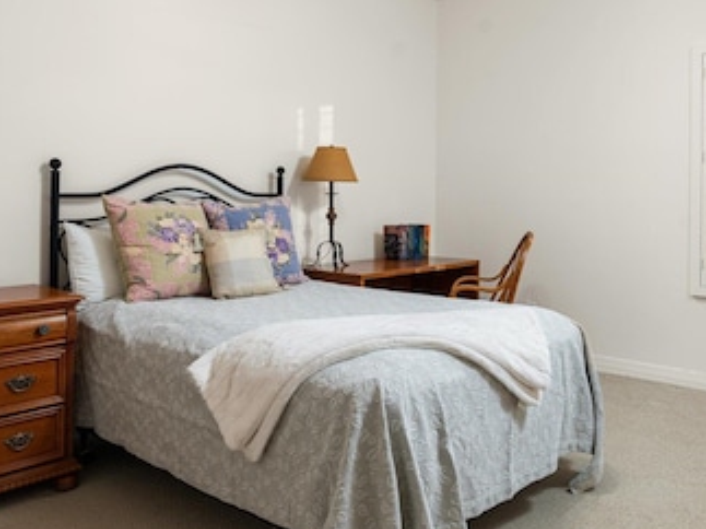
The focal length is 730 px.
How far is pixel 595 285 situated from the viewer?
4.70 m

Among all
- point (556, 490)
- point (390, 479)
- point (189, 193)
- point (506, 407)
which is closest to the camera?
point (390, 479)

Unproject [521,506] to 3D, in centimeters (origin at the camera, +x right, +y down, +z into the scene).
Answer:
(63, 88, 277)

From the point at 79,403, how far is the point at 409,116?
3.11m

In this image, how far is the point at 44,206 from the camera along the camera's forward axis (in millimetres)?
3336

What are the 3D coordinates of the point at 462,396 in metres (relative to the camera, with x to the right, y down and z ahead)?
(0.33, 0.39, 2.22)

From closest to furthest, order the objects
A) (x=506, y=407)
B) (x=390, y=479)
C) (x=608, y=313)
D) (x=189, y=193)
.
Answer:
(x=390, y=479) → (x=506, y=407) → (x=189, y=193) → (x=608, y=313)

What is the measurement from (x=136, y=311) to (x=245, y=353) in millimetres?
835

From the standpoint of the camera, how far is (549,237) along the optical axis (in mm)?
4902

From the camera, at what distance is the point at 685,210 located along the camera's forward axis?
14.0ft

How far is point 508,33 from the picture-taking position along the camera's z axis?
4.99 meters

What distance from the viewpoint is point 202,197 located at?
3972 mm

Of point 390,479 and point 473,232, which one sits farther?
point 473,232

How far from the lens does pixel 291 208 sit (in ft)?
14.9

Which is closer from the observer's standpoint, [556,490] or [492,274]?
[556,490]

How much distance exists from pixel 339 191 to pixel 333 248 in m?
0.40

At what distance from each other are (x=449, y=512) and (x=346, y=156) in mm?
2640

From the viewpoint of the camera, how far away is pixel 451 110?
212 inches

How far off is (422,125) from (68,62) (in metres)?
2.74

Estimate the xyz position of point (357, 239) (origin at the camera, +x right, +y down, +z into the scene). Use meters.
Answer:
(0.04, -0.18, 4.94)

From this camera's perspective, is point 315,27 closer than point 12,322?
No

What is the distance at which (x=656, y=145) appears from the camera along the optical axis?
4.36 m

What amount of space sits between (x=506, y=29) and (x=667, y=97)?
4.21 ft
